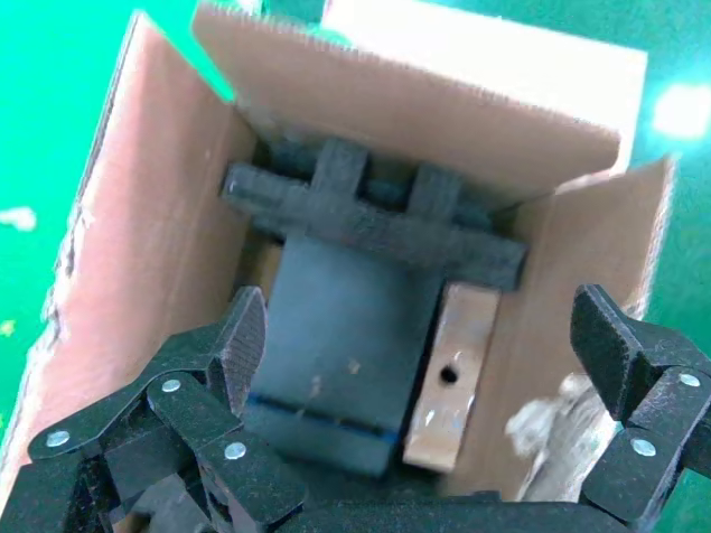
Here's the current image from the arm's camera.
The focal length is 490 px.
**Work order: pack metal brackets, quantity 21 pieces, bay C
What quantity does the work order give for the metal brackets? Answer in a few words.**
21 pieces

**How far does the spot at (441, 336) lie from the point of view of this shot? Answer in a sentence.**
From the look of it, the spot at (441, 336) is 17.4 inches from the camera.

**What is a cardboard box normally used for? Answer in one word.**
Storage

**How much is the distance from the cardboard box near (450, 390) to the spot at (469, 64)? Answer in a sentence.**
Measured point to point, the cardboard box near (450, 390) and the spot at (469, 64) are 11.9 inches apart.

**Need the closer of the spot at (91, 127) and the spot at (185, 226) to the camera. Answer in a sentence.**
The spot at (91, 127) and the spot at (185, 226) differ in depth, and the closer of them is the spot at (185, 226).

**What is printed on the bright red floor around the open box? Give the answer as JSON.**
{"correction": "The surface around the open box is green, not red, and no printing is visible on it."}

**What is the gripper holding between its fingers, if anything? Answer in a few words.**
Nothing, the fingers are open

